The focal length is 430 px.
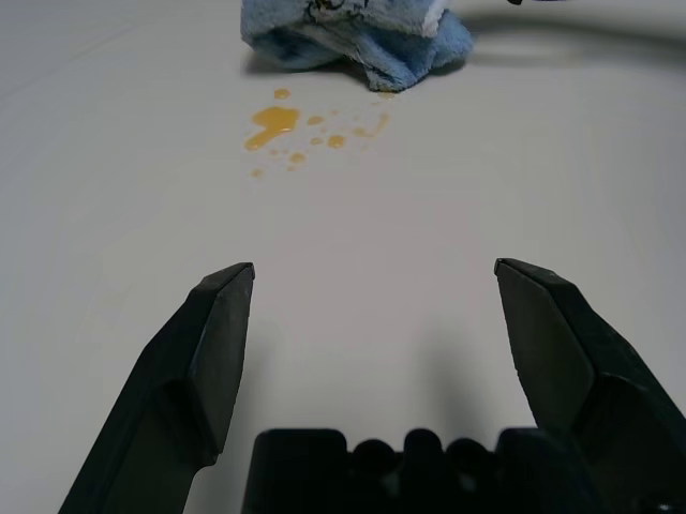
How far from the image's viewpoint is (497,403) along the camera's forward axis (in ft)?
0.54

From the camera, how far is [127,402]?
0.07m

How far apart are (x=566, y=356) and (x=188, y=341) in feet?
0.25

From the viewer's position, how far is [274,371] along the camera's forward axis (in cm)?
18.1

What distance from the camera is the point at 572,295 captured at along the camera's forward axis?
94mm

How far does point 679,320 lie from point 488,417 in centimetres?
9.8

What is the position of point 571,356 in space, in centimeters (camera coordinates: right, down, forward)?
(4.5, 1.9, 8.3)

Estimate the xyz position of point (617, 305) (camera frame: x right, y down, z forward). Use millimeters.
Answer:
(125, 21, 191)

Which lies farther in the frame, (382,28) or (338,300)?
(382,28)

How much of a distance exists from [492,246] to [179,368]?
0.18 metres

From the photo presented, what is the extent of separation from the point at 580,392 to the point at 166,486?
80 millimetres

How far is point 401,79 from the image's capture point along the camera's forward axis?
32.1cm

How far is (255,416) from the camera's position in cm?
16.9

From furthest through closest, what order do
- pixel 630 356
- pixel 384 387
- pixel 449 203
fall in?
1. pixel 449 203
2. pixel 384 387
3. pixel 630 356

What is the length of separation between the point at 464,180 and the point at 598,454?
0.646ft

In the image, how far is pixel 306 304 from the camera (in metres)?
0.20

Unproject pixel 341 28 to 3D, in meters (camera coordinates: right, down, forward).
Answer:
(-0.002, -0.173, 0.314)

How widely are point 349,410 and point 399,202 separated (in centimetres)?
12.6

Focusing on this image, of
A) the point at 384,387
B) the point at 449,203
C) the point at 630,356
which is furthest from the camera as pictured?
the point at 449,203

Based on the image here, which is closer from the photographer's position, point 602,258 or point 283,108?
point 602,258

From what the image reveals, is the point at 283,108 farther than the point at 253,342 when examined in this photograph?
Yes

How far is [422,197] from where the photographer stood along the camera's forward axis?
0.817 ft

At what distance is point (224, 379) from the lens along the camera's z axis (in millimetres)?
97
